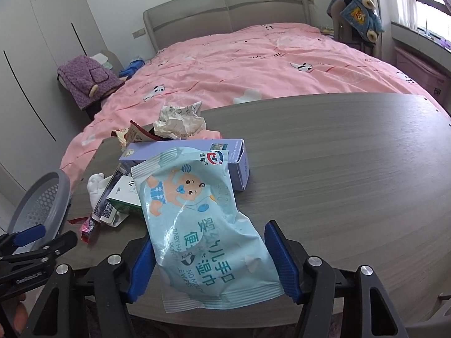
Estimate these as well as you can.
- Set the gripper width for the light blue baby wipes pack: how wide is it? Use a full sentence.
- The span of the light blue baby wipes pack from edge to edge is 54 millimeters.
